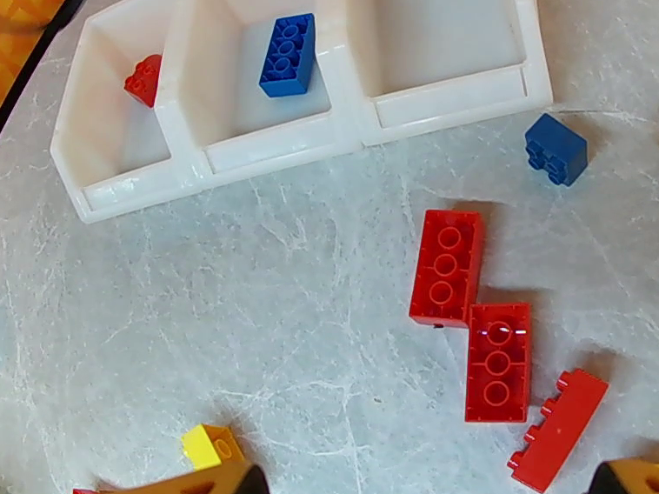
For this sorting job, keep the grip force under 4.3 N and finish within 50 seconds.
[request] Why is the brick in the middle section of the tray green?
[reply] The brick in the middle section is actually blue, not green.
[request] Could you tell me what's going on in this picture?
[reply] Toy building bricks in red, blue and yellow are scattered on a grey, marble-patterned surface. A white divided tray near the top already holds a couple of bricks, and the tips of a gripper show at the bottom edge.
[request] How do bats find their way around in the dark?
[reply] Many bats use echolocation, making high-pitched calls and listening for the echoes.
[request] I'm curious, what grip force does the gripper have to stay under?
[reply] 4.3 N
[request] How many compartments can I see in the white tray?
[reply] Three compartments
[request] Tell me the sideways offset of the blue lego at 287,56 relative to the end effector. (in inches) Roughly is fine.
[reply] left 4
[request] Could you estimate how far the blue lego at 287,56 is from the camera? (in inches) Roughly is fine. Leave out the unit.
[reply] 17
